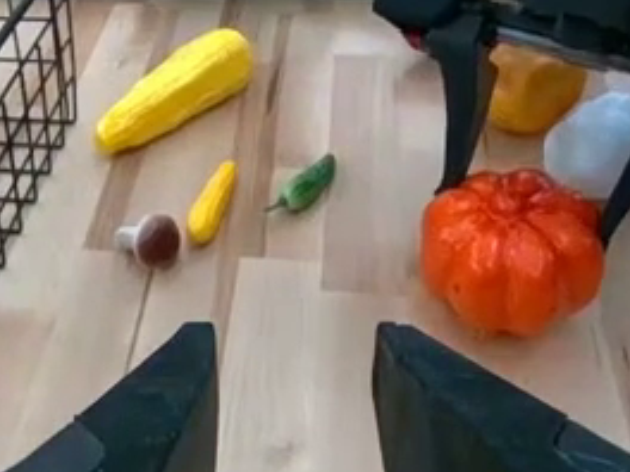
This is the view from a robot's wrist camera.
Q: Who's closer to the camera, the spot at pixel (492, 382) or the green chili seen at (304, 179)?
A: The spot at pixel (492, 382).
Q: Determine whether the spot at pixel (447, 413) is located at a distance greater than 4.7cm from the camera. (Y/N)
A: Y.
